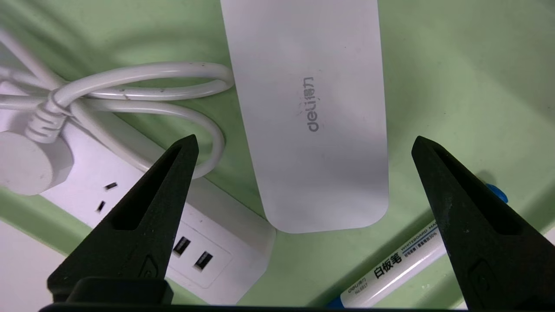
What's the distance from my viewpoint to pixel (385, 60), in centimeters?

Around 13.9 cm

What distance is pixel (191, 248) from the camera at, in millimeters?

Around 148 mm

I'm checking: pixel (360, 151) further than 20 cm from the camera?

No

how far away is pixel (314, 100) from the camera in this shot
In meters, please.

Around 0.120 m

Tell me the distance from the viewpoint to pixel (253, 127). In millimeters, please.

Around 127 mm

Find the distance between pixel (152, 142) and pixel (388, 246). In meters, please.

Around 0.153 m

